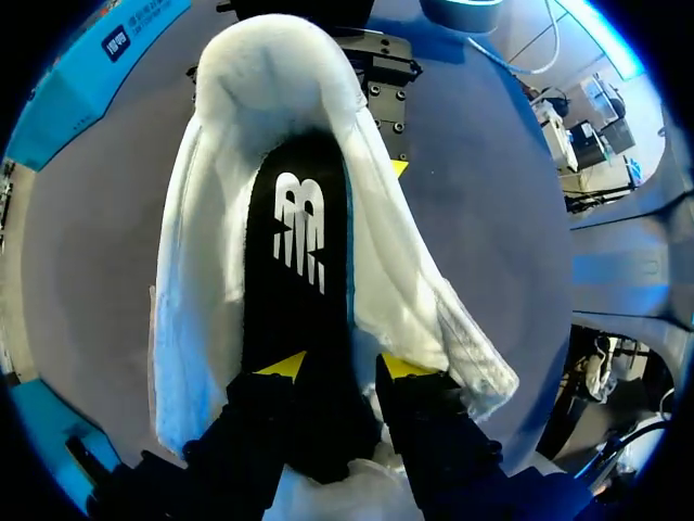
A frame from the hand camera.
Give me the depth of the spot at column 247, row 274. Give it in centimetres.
11.0 cm.

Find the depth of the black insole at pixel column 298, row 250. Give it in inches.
4.3 in.

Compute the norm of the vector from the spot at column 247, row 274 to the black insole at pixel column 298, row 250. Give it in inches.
1.2 in.

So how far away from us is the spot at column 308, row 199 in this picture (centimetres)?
10.8 cm.

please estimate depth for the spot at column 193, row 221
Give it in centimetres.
7.0 cm.

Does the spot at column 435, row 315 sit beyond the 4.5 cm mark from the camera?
Yes.

